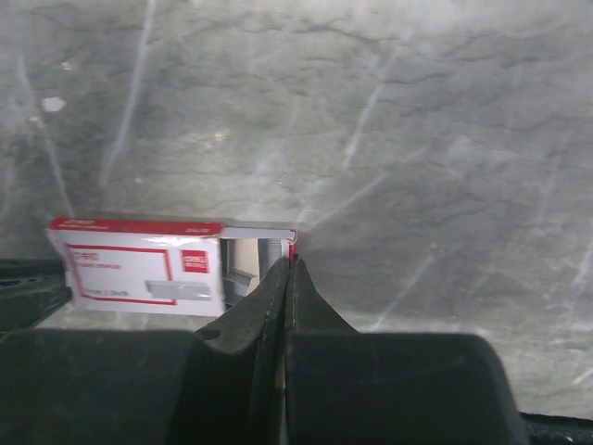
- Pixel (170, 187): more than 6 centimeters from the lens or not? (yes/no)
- Yes.
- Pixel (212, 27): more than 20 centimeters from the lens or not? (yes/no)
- No.
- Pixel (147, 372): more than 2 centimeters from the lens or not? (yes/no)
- Yes.
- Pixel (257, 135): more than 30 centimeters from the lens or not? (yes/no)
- No.
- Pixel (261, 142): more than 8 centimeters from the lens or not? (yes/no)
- Yes.
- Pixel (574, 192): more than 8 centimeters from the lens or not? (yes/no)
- Yes.
